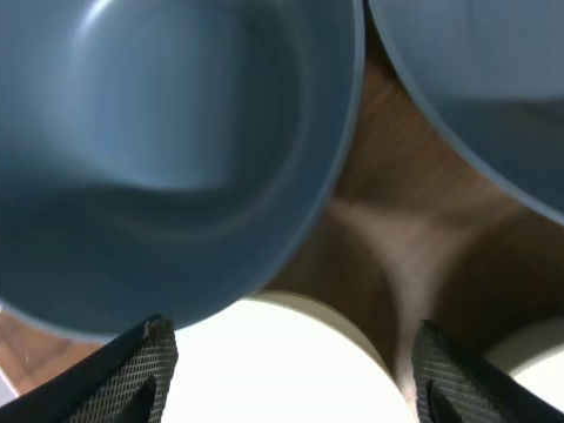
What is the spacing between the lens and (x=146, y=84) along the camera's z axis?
18.0cm

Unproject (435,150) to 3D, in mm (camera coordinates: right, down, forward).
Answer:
(61, -24, 150)

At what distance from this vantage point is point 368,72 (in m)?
0.15

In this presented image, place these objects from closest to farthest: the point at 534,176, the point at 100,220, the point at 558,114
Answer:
the point at 534,176
the point at 558,114
the point at 100,220

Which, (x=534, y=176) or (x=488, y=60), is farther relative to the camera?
(x=488, y=60)

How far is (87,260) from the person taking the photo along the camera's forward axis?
151 mm

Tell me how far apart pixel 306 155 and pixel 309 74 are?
0.113ft

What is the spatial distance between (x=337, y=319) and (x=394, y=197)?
0.184 ft

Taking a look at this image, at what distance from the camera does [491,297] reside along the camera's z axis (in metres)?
0.15

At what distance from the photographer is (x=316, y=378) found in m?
0.16

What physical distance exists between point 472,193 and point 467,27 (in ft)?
0.21

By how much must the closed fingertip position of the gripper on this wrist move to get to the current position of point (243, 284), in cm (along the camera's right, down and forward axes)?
(-1.3, -1.3, 1.8)

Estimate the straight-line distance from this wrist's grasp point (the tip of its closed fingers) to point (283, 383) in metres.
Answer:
0.09

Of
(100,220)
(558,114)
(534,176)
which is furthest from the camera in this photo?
(100,220)

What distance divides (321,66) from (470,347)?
12.7 centimetres

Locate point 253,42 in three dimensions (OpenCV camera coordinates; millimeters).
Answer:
(-12, -73, 164)

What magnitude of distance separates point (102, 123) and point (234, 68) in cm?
7.3

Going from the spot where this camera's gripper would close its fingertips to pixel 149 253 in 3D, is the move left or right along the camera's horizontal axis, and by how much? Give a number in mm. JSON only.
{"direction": "left", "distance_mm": 56}

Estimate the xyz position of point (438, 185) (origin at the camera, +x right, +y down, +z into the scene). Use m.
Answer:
(0.063, -0.011, 0.151)

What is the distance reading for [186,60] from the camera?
174 millimetres

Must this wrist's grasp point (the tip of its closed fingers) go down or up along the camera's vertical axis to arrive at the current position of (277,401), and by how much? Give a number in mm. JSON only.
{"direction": "down", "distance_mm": 51}

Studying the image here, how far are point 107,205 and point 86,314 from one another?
0.07m

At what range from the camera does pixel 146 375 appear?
3.14 inches

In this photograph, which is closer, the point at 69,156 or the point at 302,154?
the point at 302,154

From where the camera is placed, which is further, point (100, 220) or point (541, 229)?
point (100, 220)

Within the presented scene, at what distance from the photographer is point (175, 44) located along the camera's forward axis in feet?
0.57

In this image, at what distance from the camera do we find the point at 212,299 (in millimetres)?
117
